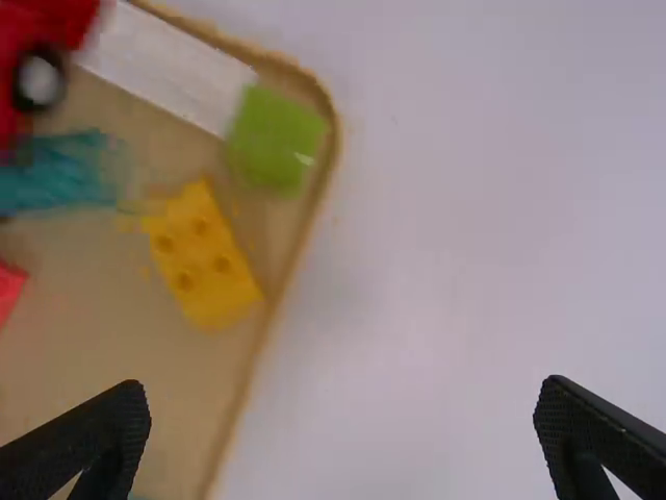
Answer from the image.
sideways offset of the yellow brick from fingertips	left 2.2 inches
the white block near (x=161, y=64) relative to gripper	left 2.9 inches / up 2.7 inches / forward 4.4 inches
lateral correction for the green block near (x=274, y=140)	left
in-hand camera vertical offset from the gripper axis to the green block near (x=274, y=140)	up 1.7 inches
the green block near (x=274, y=140) forward offset from the jaw tips along the approach axis	3.6 inches
